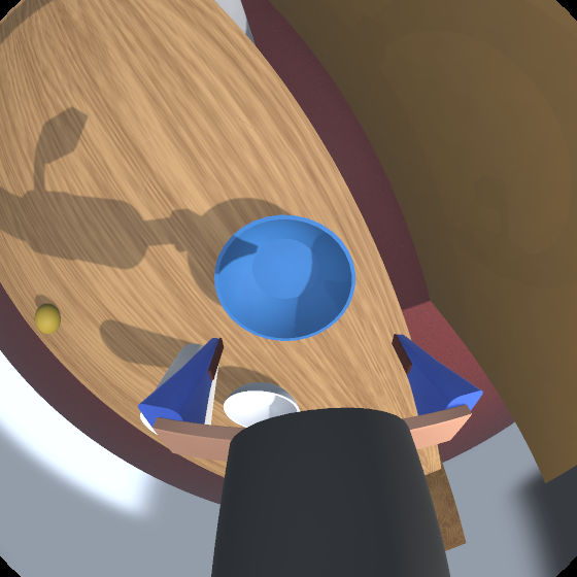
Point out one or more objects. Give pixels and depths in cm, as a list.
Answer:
- ball (47, 318): 20.9 cm
- bowl (284, 277): 21.0 cm

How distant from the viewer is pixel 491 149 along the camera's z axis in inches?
10.87

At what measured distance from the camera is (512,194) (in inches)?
11.19

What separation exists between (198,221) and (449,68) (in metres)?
0.478

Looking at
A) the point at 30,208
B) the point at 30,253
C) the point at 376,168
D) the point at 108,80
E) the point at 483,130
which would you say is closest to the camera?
the point at 108,80

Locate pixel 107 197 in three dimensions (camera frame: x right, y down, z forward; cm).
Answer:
(-16.8, -8.5, 17.4)

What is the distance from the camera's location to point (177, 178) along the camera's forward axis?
171mm

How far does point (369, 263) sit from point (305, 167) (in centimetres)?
9.8

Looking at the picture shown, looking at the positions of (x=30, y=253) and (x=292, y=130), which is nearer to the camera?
(x=292, y=130)

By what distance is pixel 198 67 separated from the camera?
12.6 cm

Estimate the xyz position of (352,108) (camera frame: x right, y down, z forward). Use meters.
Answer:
(0.258, -0.719, 0.773)

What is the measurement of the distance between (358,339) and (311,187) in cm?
16.1

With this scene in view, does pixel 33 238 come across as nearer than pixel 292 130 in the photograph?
No

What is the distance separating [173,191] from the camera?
17.6 cm

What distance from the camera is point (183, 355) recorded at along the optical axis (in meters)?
0.234

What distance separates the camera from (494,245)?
1.389ft

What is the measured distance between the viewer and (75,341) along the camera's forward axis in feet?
0.873

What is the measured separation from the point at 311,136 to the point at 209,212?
0.100 m
